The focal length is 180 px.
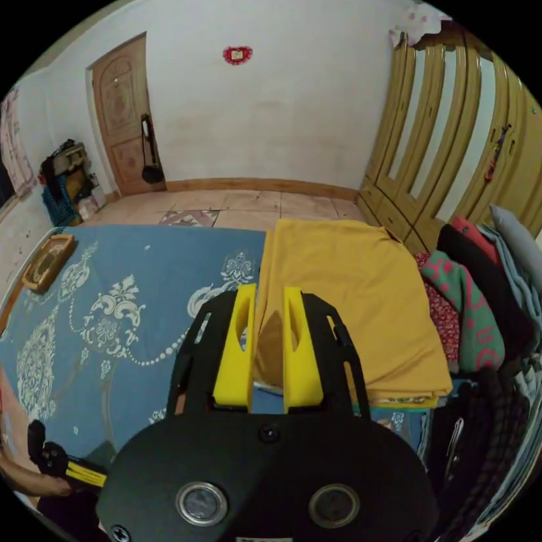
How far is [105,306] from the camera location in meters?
0.555

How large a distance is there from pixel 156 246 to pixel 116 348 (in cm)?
49.4

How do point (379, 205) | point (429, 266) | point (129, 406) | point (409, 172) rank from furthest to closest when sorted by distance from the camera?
point (379, 205)
point (409, 172)
point (429, 266)
point (129, 406)

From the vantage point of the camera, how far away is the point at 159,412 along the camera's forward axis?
34.9 cm

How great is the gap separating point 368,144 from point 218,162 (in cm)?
218.0

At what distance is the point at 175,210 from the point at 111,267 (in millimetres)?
2055

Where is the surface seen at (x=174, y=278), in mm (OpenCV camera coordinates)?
(-377, 23, 659)

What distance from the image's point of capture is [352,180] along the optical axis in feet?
8.204

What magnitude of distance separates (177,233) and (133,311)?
438 millimetres

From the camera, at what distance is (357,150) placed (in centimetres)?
214.6

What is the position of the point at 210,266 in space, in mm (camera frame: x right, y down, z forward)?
(-240, -20, 705)

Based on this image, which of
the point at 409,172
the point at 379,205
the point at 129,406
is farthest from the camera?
the point at 379,205

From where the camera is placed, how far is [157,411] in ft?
1.151

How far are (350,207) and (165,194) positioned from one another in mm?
3101

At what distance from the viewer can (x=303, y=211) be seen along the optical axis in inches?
95.15

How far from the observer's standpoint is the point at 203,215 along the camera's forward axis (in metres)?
2.324

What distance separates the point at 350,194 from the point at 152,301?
3023 millimetres

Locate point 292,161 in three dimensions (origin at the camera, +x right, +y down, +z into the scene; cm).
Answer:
(31.6, -159.9, 242.9)

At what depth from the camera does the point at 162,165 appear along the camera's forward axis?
8.216 feet

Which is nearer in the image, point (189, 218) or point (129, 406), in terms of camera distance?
point (129, 406)

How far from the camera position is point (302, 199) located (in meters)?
2.652

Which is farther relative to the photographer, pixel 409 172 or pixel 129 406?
pixel 409 172

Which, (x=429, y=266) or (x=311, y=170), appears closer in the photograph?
(x=429, y=266)
